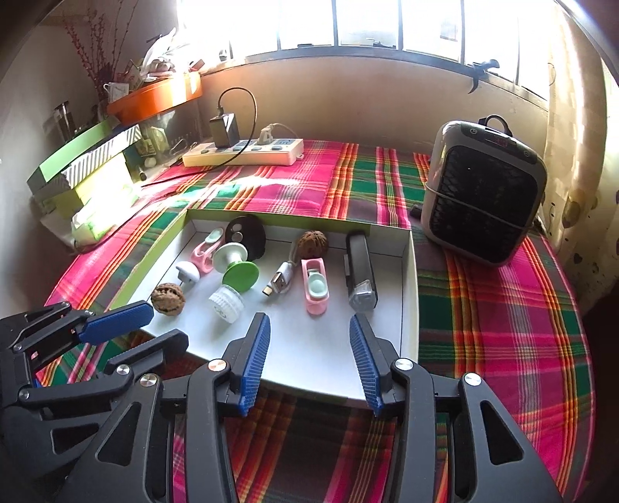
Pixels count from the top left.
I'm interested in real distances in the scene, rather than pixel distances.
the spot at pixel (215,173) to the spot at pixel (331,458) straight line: 432 mm
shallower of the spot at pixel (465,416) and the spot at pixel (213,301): the spot at pixel (465,416)
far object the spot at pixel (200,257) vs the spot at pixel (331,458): the spot at pixel (200,257)
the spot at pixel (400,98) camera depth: 390 mm
